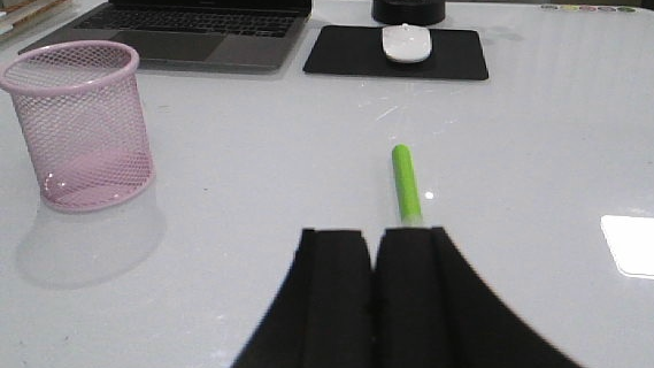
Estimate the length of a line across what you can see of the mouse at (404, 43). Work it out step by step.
Actual size ≈ 5.6 cm
Endpoints: (383, 43), (431, 43)
Size in pixels = 431 - 383 = 48 px
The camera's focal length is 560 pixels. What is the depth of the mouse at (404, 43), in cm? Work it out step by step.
Depth = focal length * actual size / size in pixels = 560 * 5.6 / 48 = 65.3 cm
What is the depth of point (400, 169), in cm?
43.8
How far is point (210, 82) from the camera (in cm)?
60.7
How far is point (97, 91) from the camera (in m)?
0.37
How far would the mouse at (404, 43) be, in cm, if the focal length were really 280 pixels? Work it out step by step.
Depth = focal length * actual size / size in pixels = 280 * 5.6 / 48 = 32.7 cm
